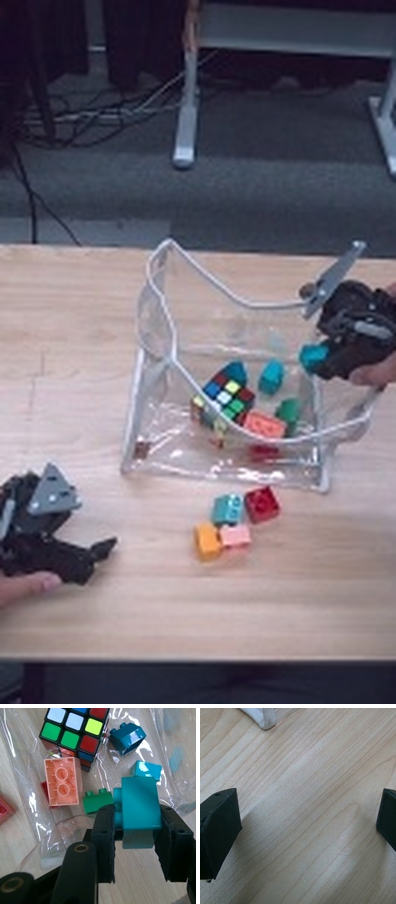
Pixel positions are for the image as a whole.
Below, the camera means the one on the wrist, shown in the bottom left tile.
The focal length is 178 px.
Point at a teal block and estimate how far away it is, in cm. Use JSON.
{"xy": [137, 809], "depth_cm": 9.4}
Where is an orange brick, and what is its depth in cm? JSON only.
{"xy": [63, 782], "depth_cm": 18.3}
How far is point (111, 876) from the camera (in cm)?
7.6
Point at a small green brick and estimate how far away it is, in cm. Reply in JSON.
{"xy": [97, 802], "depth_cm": 18.5}
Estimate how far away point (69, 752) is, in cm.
18.1
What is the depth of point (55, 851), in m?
0.215
